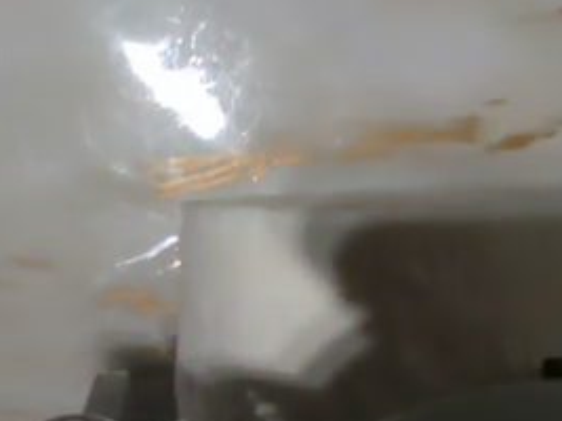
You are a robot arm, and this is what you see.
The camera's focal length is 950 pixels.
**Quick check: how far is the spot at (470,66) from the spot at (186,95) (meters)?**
~0.085 metres

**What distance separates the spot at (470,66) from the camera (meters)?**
~0.289 metres

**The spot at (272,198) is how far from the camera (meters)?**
~0.289 metres

